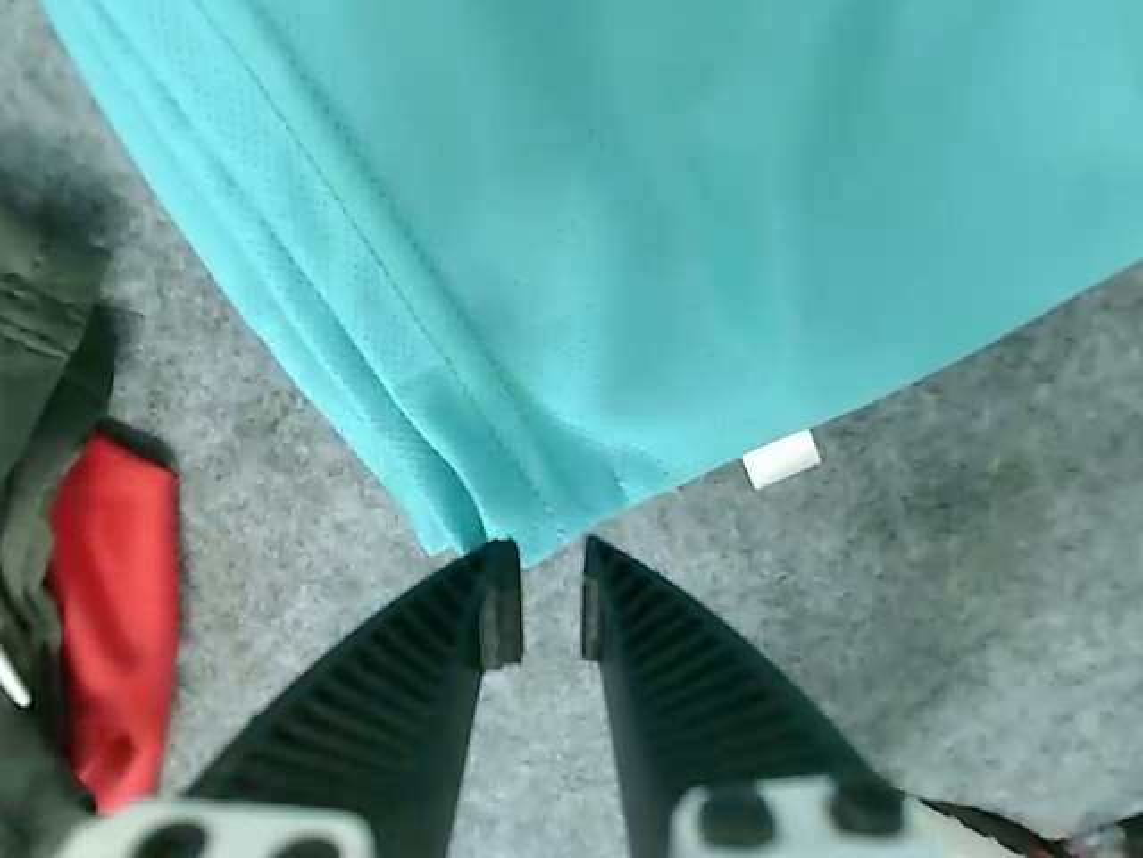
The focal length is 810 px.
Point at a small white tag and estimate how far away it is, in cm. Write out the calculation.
Position in the image: (783, 458)
Endpoints: (746, 474), (815, 445)
Size in the image = √((815 - 746)² + (474 - 445)²) = 75 px
Actual size ≈ 1.4 cm
Depth = focal length × actual size / size in the image = 810 × 1.4 / 75 = 15.1 cm
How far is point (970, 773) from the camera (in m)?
0.203
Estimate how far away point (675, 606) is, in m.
0.109
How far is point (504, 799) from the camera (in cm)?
18.9
